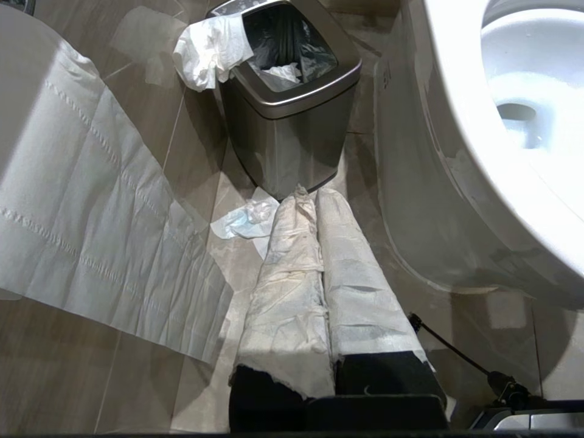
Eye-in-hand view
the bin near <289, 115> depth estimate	574 mm.
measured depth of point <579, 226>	338 mm.
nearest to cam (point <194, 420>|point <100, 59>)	Point <100, 59>.
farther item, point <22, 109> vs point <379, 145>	Point <379, 145>.
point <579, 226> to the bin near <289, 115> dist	375 mm.
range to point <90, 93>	175 mm.
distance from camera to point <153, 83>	488 mm.
